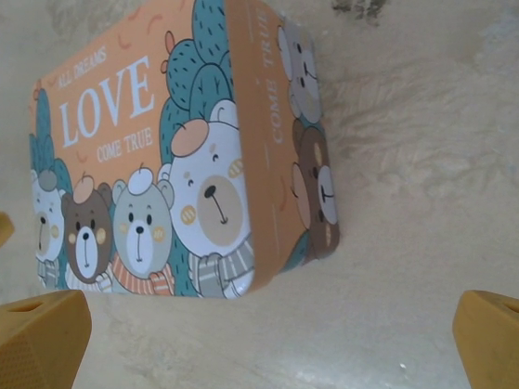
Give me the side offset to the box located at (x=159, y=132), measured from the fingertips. My estimate is 4.8 cm left.
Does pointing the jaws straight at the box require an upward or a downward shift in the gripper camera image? The gripper should go up.
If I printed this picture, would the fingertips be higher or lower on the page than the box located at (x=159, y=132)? In the picture, the fingertips appear lower than the box located at (x=159, y=132).
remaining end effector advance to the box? Something like 7.5 cm.
